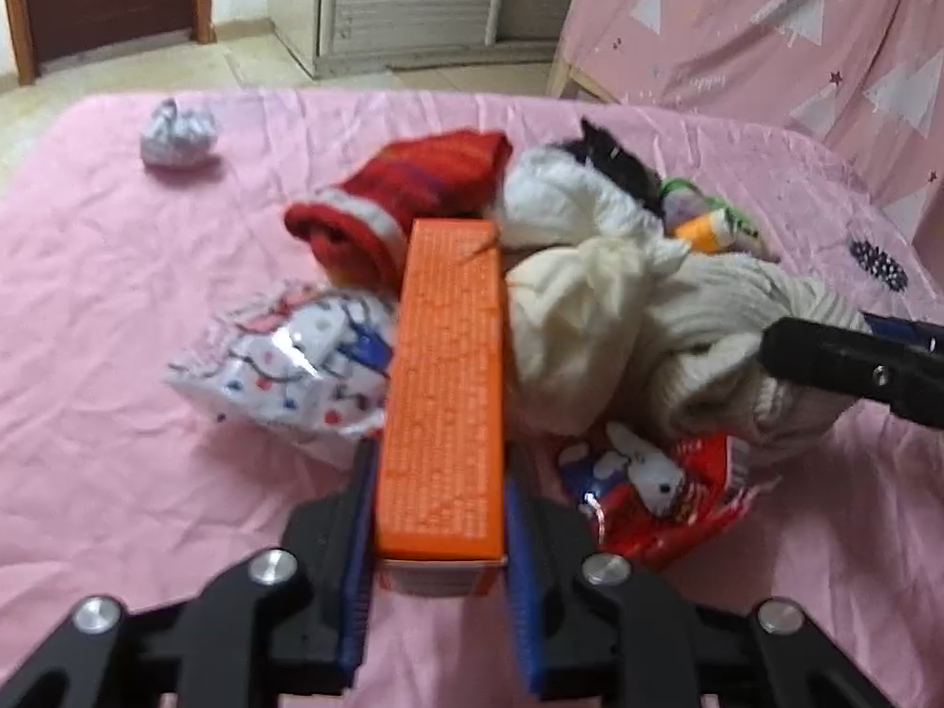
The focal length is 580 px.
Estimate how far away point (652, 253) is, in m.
0.157
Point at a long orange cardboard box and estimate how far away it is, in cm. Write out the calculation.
Position in the image: (443, 390)
Endpoints: (388, 390), (505, 393)
Span in the image = sqrt((505 - 388)**2 + (393 - 390)**2) = 117 px
Physical span ~ 2.4 cm
Depth = focal length * physical span / span in the image = 580 * 2.4 / 117 = 11.9 cm
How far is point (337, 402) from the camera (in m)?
0.144
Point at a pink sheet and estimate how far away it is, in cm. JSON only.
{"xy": [53, 390], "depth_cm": 16.5}
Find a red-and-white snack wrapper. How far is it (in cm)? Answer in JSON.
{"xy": [655, 491], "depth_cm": 14.1}
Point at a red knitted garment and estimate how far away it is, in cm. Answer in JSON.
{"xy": [400, 201], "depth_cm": 16.8}
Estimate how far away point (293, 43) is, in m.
2.121
